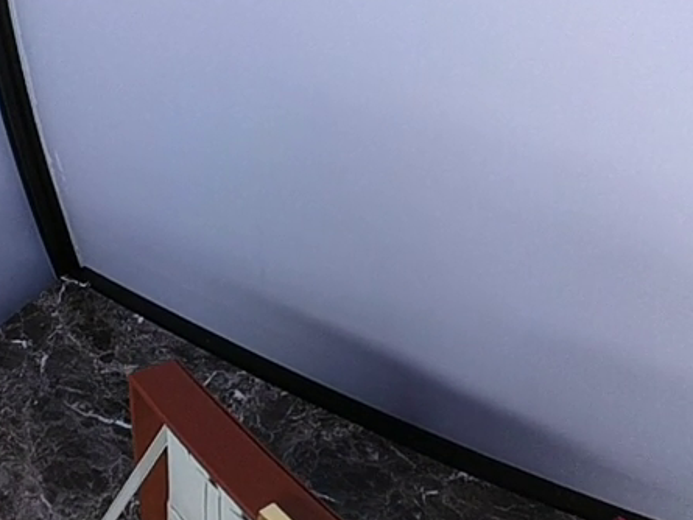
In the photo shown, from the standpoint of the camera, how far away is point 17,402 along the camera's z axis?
47.2cm

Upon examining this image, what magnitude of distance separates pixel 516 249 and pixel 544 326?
0.063 m

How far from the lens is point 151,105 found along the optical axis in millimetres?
438

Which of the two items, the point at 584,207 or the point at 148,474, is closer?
the point at 148,474

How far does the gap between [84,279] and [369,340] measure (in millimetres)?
433

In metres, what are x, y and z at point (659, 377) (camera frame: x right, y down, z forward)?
(0.220, 0.081, 0.325)

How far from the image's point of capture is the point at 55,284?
2.031ft

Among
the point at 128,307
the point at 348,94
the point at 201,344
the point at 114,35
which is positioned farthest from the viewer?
the point at 128,307

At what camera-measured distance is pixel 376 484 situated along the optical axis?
42.8 centimetres

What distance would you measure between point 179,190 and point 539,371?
35.1 centimetres

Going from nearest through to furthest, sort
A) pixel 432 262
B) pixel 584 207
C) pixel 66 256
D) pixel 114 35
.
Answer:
pixel 584 207 → pixel 432 262 → pixel 114 35 → pixel 66 256

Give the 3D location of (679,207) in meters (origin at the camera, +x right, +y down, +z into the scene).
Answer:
(0.191, -0.031, 0.264)

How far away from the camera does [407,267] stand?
39.2cm

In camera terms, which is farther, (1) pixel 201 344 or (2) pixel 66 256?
(2) pixel 66 256

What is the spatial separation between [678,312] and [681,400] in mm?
80

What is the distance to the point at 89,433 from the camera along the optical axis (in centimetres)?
45.2

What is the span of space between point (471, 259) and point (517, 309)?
4.9 cm

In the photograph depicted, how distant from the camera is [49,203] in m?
0.616

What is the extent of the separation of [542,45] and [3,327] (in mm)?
631

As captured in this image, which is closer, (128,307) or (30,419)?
(30,419)

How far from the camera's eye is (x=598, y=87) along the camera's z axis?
25.7 cm

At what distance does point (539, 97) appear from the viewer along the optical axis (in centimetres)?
27.8

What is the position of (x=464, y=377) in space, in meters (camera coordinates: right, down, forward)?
(0.097, 0.096, 0.424)
